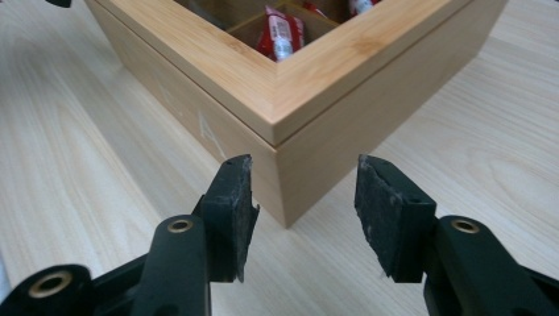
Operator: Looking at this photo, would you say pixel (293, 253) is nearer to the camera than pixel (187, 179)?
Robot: yes
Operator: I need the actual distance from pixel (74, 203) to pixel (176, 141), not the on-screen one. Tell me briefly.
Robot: approx 3.0 inches
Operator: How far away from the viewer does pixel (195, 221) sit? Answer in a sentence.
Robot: The depth is 2.6 inches.
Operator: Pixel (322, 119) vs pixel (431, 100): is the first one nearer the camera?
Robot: yes
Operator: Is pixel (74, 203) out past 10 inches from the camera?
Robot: no
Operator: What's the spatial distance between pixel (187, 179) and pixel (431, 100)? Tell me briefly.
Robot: roughly 7.4 inches
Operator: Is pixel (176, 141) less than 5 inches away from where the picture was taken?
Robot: no
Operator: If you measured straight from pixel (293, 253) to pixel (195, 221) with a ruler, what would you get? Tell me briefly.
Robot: About 4.0 inches, straight-line.
